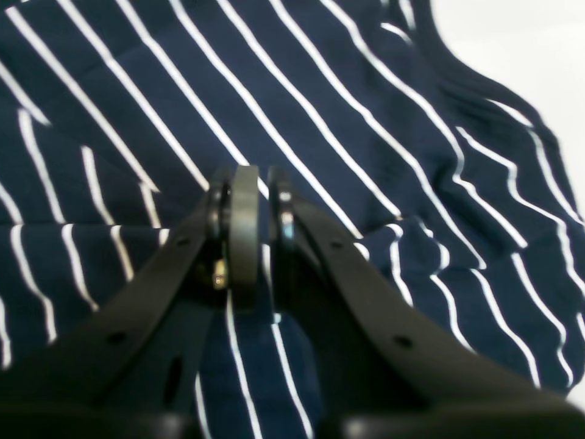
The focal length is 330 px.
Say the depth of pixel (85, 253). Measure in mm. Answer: around 175 mm
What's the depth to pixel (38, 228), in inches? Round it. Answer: around 7 in
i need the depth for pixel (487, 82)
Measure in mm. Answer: around 232 mm
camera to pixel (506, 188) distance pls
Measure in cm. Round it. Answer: around 23 cm
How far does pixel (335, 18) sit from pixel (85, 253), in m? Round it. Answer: around 0.21 m
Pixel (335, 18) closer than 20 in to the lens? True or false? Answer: true
